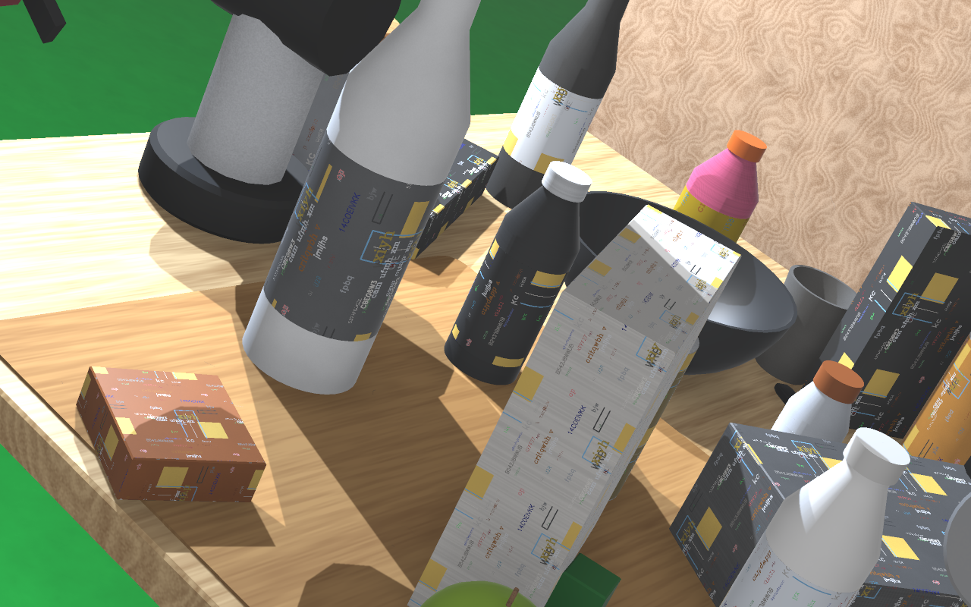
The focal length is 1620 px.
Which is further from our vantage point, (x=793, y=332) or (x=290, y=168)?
(x=793, y=332)

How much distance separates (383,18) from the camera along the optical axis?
1.106 meters

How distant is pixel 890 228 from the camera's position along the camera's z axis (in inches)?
57.57

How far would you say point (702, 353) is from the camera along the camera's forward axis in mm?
1159

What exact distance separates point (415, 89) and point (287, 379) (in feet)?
0.652

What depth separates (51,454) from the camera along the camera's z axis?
842 millimetres

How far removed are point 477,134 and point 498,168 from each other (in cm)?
12.9

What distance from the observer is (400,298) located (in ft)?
3.747

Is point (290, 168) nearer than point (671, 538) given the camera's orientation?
No

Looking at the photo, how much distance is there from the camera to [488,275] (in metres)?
1.064

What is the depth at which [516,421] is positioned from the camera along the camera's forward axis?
78.7 cm

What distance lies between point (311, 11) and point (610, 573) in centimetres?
40.9

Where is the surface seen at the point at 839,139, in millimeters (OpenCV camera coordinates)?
(324, -150, 1480)

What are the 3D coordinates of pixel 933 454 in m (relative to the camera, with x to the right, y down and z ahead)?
(0.335, 0.113, 1.212)

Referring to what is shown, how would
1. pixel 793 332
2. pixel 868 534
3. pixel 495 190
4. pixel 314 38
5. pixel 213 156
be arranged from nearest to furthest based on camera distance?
pixel 868 534 < pixel 314 38 < pixel 213 156 < pixel 793 332 < pixel 495 190

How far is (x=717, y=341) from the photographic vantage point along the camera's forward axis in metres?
1.150

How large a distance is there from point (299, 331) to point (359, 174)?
10.8cm

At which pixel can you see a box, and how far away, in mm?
(906, 319), 1223 mm
